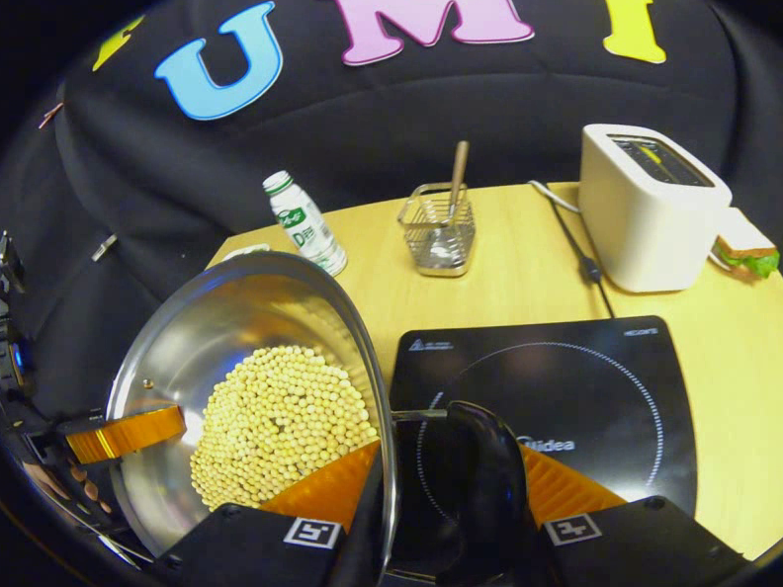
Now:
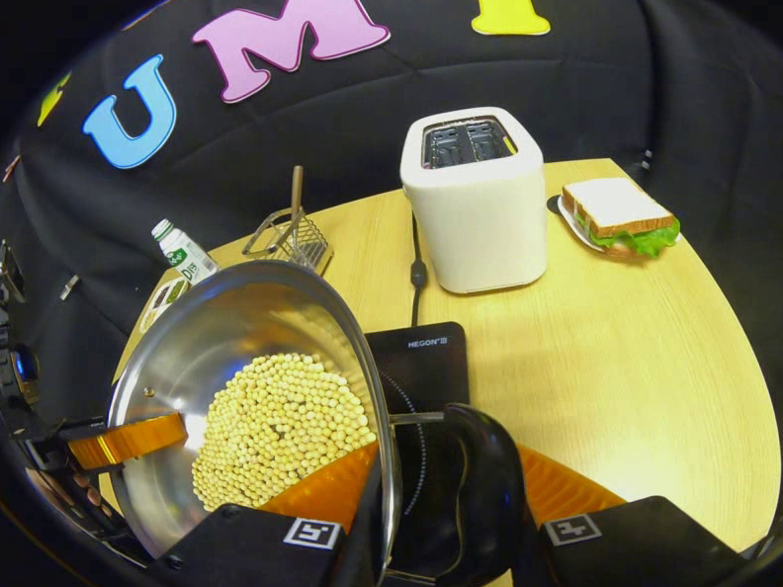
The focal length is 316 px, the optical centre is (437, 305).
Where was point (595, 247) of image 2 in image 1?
[723, 265]
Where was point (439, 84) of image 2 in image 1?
[568, 90]
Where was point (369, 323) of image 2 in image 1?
[546, 311]
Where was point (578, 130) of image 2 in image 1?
hidden
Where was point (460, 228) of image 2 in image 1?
[666, 236]
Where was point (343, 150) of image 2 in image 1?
[464, 136]
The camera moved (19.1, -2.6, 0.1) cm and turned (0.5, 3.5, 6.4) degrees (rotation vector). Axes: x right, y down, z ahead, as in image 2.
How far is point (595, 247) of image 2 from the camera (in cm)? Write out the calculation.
Match in image 1: (723, 265)
Lens distortion: too large to triangulate
Estimated depth ≈ 32.6 cm
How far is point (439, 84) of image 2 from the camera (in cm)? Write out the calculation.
Match in image 1: (568, 90)
Lens distortion: too large to triangulate
Estimated depth ≈ 52.0 cm
